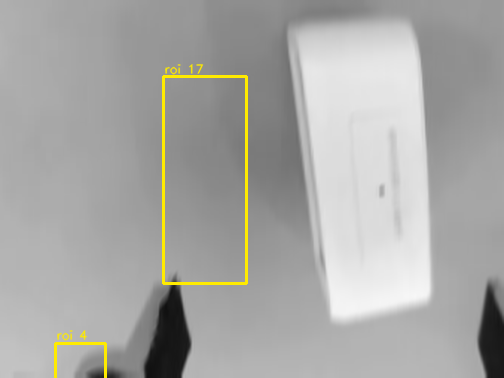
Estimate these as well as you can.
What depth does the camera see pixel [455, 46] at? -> 262 millimeters
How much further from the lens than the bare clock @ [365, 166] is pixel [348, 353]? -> 118 millimeters
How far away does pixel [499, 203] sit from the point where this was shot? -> 292 millimeters
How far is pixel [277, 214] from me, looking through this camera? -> 298 millimeters
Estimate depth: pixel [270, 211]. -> 297 millimeters
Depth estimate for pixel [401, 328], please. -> 324 millimeters
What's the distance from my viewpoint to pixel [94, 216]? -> 302 millimeters
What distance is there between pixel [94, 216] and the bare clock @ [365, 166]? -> 164 millimeters
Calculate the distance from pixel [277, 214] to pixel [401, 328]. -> 112 millimeters
